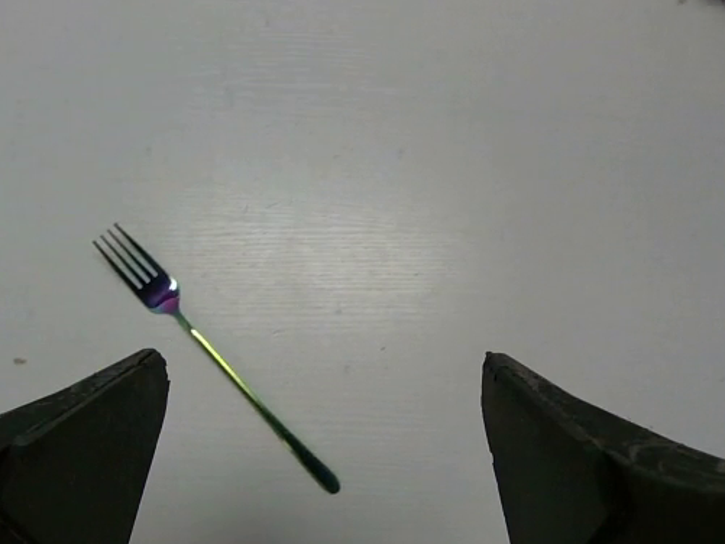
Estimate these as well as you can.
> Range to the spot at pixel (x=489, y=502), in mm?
~358 mm
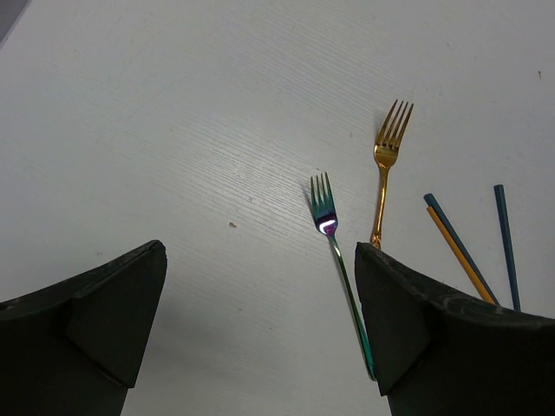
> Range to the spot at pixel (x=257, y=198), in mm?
~327 mm
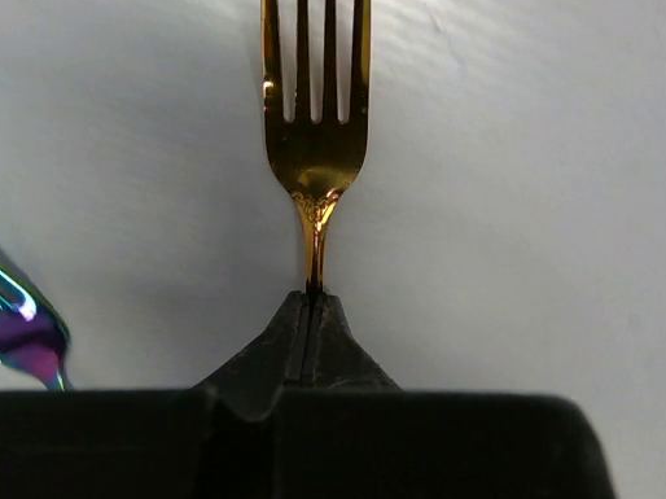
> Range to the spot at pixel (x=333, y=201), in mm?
~138 mm
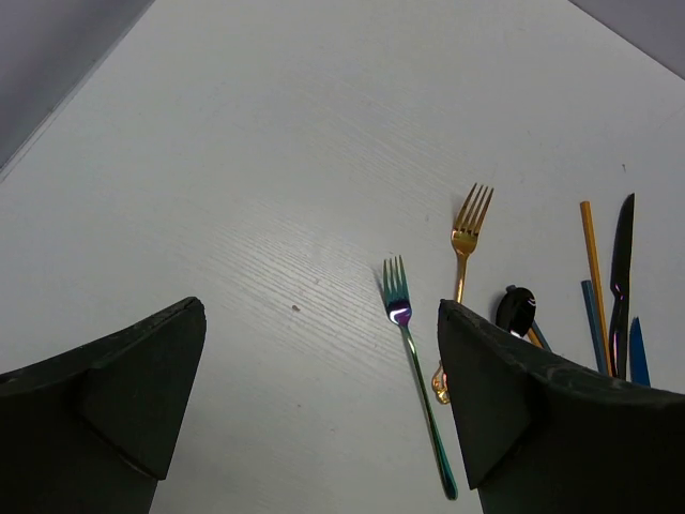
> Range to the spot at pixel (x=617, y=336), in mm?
~420 mm
